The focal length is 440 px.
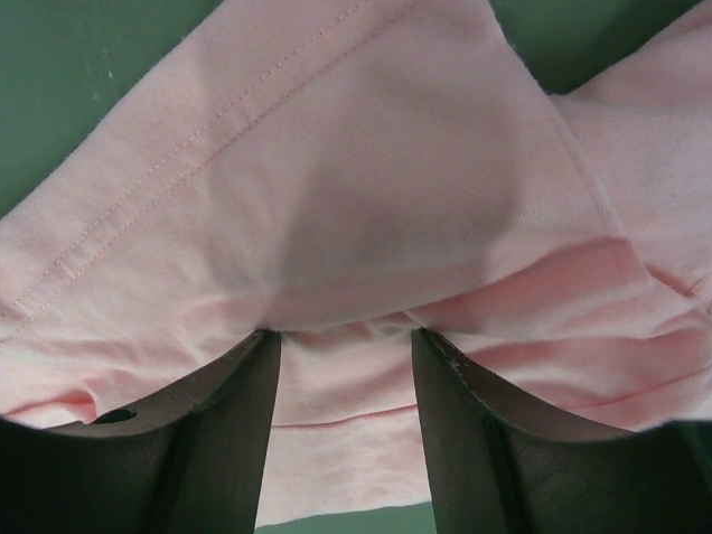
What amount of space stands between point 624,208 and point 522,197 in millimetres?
28

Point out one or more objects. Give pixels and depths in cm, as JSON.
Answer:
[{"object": "pink cloth", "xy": [334, 167], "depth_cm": 10.9}]

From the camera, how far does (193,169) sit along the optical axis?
0.112m

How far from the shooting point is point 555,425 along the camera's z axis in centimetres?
6.7

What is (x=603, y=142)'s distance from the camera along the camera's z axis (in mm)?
102

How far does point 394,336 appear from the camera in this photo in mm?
139

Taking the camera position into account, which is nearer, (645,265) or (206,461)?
(206,461)

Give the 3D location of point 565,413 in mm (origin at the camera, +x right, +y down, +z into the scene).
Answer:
(38, 26, 78)

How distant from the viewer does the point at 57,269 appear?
126 millimetres

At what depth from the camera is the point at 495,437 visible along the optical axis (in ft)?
0.215

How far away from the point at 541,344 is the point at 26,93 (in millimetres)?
155

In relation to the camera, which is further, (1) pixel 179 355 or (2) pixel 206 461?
(1) pixel 179 355

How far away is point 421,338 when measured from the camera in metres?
0.130

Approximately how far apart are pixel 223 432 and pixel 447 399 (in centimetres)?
4.8

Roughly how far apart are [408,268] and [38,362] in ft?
0.401

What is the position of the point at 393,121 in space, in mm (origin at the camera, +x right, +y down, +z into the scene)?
(9, -34, 103)

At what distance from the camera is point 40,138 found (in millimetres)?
112

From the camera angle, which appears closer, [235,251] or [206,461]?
[206,461]
